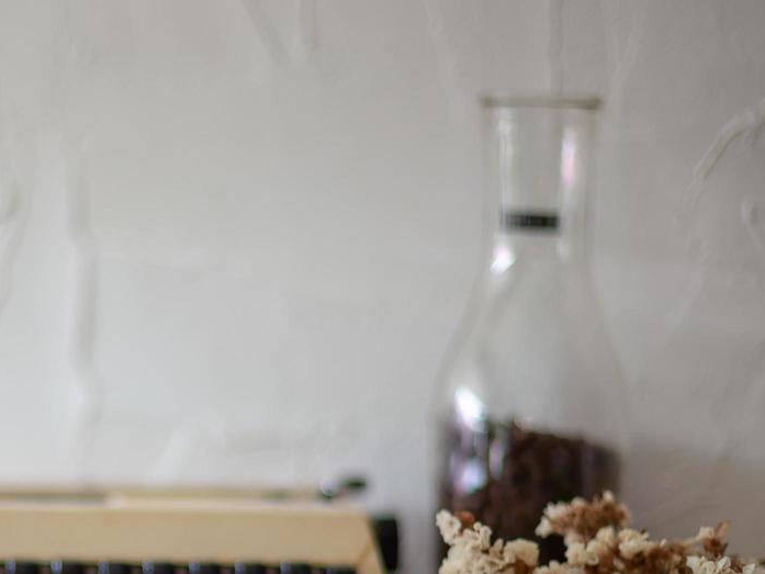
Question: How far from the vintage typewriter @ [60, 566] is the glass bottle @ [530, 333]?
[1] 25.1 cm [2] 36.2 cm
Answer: 1

